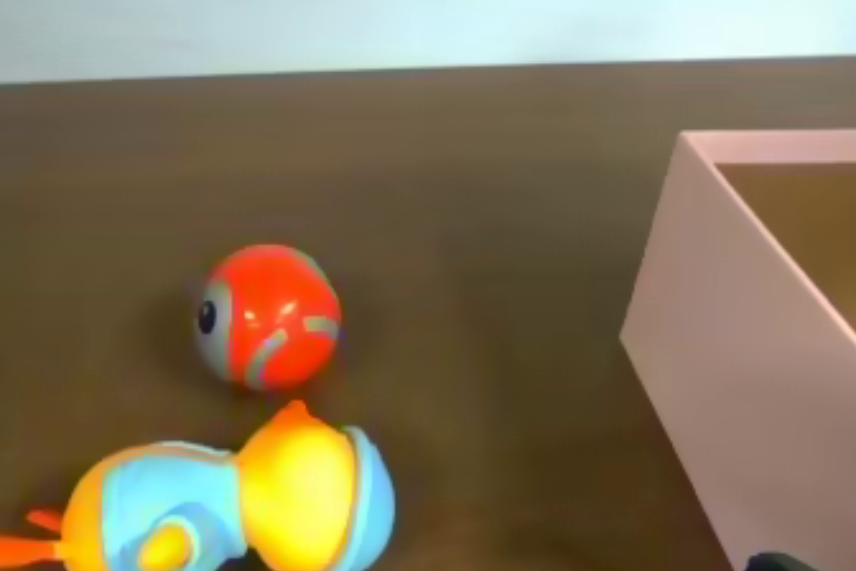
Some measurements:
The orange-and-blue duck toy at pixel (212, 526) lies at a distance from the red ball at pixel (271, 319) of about 9 centimetres.
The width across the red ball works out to 5 centimetres.
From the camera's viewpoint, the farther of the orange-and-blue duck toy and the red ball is the red ball.
